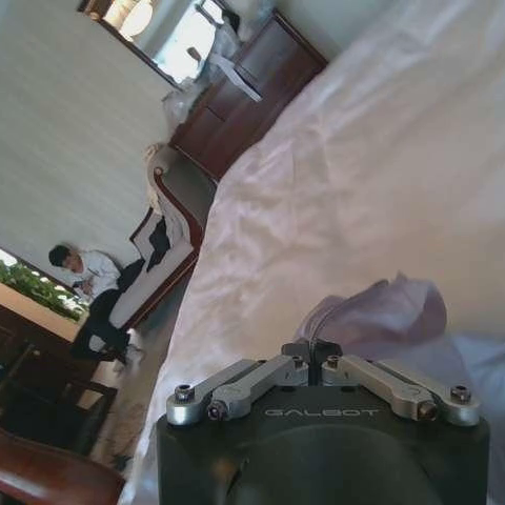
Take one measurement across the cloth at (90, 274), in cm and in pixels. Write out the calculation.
Real size ≈ 41.3 cm
Edges: (73, 285), (112, 262)
Size in the image = √((112 - 73)² + (285 - 262)²) = 45 px
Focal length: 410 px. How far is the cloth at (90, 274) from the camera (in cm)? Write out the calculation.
Depth = focal length × real size / size in the image = 410 × 41.3 / 45 = 376.3 cm
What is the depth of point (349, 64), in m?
1.197
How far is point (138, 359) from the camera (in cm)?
352.7
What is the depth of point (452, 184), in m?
0.441
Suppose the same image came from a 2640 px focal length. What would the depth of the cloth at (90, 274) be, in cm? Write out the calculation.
Depth = focal length × real size / size in the image = 2640 × 41.3 / 45 = 2422.9 cm
